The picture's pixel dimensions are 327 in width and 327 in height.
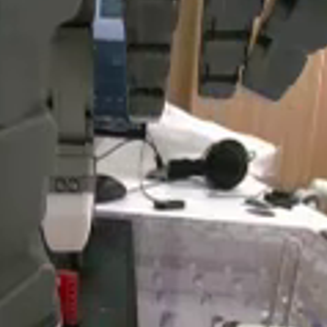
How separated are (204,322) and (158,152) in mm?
899

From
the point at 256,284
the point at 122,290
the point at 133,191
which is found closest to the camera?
the point at 122,290

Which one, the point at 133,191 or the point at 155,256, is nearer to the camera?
the point at 155,256

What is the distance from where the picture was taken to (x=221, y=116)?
262.1 cm

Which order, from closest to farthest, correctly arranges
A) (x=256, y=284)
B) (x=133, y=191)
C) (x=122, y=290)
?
(x=122, y=290) < (x=256, y=284) < (x=133, y=191)

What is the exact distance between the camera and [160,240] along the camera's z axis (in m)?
0.29

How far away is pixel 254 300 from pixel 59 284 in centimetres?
12.1

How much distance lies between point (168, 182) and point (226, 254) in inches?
28.00

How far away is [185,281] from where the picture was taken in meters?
0.22

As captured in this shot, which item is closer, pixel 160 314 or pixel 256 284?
pixel 160 314

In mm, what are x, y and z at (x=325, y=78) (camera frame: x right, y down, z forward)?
(1115, -436, 2767)

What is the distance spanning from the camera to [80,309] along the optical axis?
0.515 ft

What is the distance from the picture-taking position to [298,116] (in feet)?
8.91

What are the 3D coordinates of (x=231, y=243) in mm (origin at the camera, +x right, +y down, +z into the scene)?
(56, 49, 311)

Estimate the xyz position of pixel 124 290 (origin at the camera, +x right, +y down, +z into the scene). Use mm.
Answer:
(-19, 47, 180)

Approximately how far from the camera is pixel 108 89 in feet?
3.23

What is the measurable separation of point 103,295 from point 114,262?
0.04 meters

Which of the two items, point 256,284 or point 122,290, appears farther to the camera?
point 256,284

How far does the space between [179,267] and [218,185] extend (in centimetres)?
73.4

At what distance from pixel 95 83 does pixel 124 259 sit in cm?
81.3

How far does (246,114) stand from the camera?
2645 mm

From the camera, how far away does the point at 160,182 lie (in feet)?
3.22

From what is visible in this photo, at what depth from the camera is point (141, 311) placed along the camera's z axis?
0.18 m
